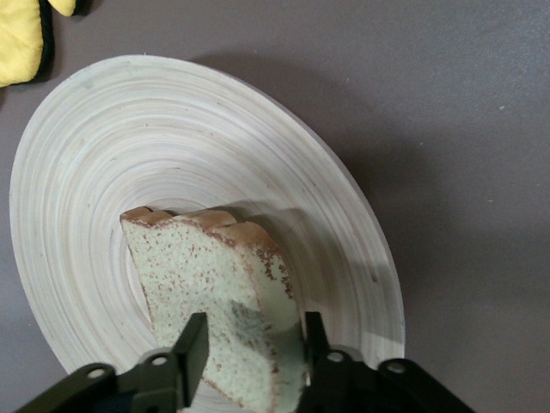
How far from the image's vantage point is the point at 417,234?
0.183 meters

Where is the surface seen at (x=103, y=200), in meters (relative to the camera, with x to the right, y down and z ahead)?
(-0.130, -0.005, 0.247)

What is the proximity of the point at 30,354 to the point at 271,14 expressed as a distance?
0.450 metres

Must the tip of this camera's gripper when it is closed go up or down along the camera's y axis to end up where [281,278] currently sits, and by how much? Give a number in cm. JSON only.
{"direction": "up", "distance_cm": 2.8}

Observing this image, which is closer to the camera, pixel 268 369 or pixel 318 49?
pixel 268 369

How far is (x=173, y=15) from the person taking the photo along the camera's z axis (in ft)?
0.688

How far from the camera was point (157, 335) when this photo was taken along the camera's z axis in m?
0.235

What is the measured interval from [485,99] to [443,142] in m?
0.026

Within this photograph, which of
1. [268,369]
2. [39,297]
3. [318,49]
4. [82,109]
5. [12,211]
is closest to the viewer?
[268,369]

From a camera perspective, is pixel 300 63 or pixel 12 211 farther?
pixel 12 211

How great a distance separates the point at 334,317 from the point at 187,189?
11.9 centimetres

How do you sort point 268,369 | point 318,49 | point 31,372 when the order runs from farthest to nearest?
point 31,372
point 318,49
point 268,369

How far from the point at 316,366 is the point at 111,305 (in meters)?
0.230

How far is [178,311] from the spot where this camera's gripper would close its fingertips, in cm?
6.4

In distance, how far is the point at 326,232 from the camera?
6.63 inches

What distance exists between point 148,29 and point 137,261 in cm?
15.6

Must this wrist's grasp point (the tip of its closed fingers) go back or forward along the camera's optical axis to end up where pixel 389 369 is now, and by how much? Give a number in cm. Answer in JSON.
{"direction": "back", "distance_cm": 5.8}

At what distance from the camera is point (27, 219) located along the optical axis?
26.0cm

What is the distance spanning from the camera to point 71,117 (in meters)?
0.213

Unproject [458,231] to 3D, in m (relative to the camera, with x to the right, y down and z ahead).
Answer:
(0.095, 0.013, 0.174)

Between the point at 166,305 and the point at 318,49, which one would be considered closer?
the point at 318,49

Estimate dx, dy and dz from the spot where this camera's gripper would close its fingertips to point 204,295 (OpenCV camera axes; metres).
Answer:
(-0.028, -0.013, 0.015)

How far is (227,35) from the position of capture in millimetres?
198

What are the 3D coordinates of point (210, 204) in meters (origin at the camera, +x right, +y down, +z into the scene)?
(-0.042, -0.002, 0.211)

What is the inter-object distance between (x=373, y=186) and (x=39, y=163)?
0.232 meters

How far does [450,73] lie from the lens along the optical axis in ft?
0.517

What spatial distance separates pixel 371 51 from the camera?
169mm
